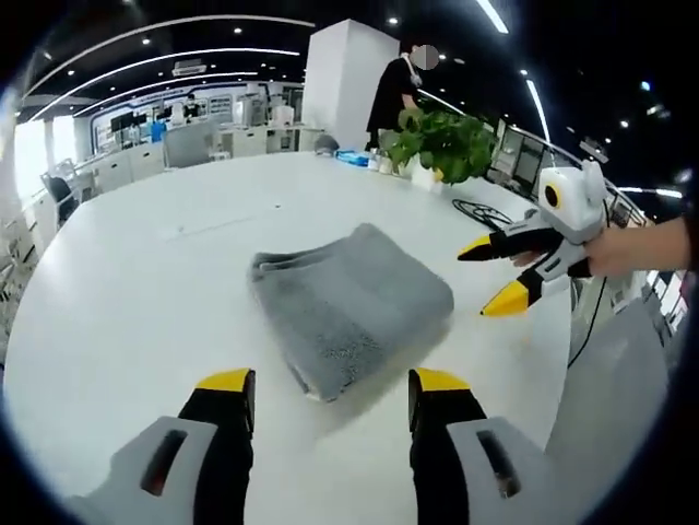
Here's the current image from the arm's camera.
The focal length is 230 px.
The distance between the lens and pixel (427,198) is 0.646 meters.
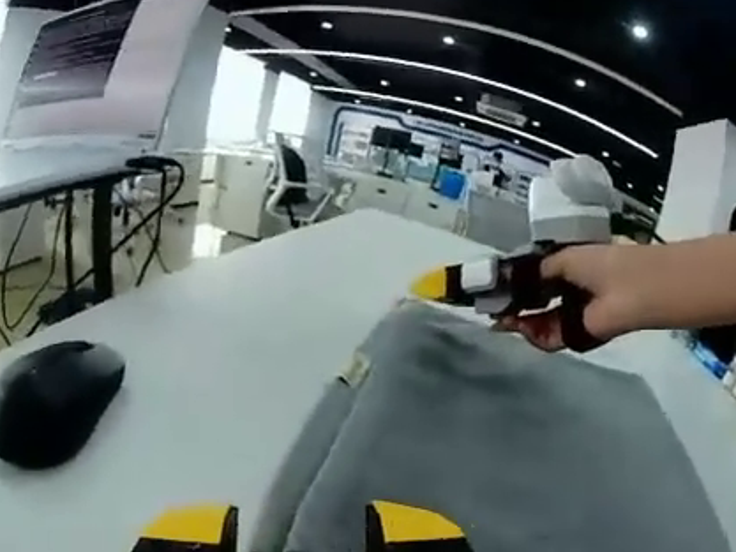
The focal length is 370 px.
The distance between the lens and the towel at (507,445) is 0.225 meters.
